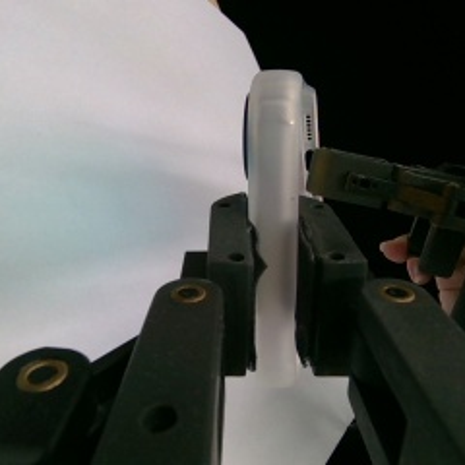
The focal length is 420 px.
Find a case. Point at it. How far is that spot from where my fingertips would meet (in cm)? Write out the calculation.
Where the fingertips would meet: pixel (276, 239), depth ≈ 11.2 cm
Case: pixel (278, 194), depth ≈ 9.8 cm
Forward = object depth - fingertip depth = 9.8 - 11.2 = -1.4 cm
Right of the fingertips ≈ -0.1 cm
Down from the fingertips ≈ -1.1 cm
Straight-line distance = √(forward² + right² + down²) = √((-1.4)² + (-0.1)² + (-1.1)²) = 1.8 cm
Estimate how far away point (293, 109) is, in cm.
9.5
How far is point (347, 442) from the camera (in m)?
0.37
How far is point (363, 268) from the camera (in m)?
0.08
